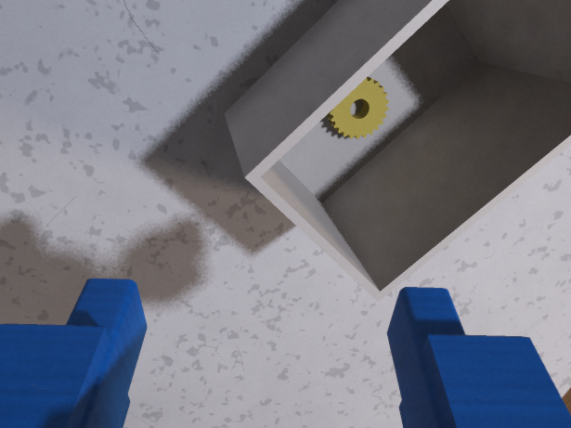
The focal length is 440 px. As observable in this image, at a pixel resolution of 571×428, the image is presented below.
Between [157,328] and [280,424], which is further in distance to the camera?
[280,424]

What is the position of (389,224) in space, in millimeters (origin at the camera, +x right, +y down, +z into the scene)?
(47, 5, 197)

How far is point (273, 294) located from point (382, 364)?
0.111m

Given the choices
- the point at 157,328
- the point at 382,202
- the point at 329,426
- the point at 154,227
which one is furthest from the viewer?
the point at 329,426

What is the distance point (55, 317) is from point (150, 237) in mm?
76

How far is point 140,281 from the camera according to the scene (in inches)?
9.89

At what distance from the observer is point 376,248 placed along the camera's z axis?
193 millimetres

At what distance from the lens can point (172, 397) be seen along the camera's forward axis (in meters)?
0.296

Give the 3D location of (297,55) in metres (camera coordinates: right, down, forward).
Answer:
(0.005, -0.070, 0.194)

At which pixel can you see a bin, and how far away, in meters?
(436, 131), 0.218 meters

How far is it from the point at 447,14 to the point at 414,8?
0.098 m

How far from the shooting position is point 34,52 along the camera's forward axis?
7.51 inches

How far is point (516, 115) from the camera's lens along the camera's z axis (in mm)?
186

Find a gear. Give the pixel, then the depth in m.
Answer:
(367, 113), 0.222 m

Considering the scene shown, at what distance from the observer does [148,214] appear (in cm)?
23.4

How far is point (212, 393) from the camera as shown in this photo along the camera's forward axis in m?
0.301

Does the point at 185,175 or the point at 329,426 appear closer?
the point at 185,175

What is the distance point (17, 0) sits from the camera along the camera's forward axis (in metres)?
0.181

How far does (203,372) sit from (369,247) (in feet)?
0.528
